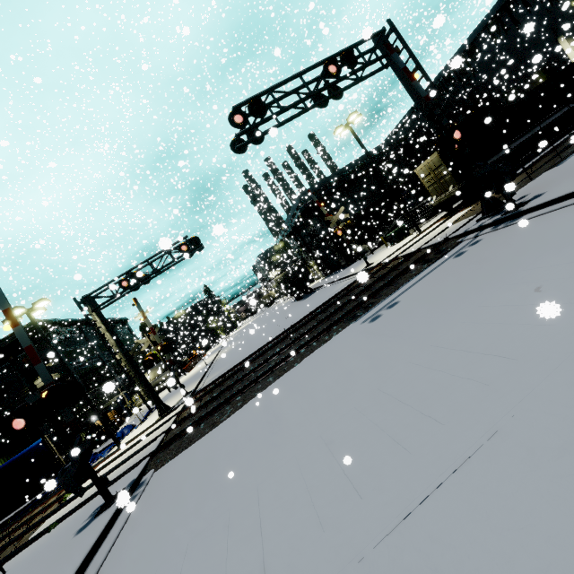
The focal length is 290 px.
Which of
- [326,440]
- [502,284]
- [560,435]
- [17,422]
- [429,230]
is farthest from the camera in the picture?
[429,230]

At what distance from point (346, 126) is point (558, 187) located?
1563 cm

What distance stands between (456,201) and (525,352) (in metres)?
20.9

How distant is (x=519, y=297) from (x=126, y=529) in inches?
393

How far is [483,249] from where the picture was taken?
9.37 m

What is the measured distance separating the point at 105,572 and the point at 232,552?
3.76 meters

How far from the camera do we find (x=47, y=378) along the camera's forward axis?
848 cm

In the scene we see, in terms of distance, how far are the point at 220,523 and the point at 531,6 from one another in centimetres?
5139

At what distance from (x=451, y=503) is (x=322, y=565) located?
1.50 metres

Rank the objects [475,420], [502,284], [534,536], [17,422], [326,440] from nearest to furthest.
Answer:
[534,536] → [475,420] → [326,440] → [502,284] → [17,422]

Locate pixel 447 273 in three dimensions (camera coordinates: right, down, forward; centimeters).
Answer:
(531, -46, 946)

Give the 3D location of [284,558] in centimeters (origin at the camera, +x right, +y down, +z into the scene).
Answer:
(-3, 320, 338)

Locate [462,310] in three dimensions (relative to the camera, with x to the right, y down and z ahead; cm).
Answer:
(388, 53, 635)

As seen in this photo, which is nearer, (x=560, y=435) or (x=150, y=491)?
(x=560, y=435)

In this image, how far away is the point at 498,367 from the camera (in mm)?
4070

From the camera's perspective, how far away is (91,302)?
17531 millimetres

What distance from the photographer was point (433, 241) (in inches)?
571

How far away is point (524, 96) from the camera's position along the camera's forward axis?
2023 cm

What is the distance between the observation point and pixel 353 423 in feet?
16.3

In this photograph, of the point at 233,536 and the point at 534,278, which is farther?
the point at 534,278

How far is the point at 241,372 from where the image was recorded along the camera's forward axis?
15.4 meters

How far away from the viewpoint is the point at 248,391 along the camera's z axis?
430 inches

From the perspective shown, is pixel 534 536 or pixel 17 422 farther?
pixel 17 422
